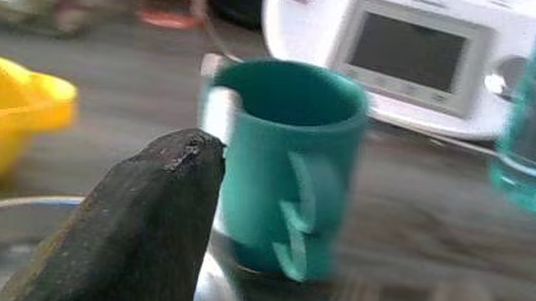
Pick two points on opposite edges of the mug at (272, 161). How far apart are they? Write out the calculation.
Real size ≈ 11.2 cm
Edge pixels: (247, 268), (296, 62)
Size in the image = sqrt((296 - 247)^2 + (268 - 62)^2) = 212 px
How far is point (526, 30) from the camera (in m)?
0.43
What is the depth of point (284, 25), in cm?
46.0
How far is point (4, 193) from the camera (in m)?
0.28
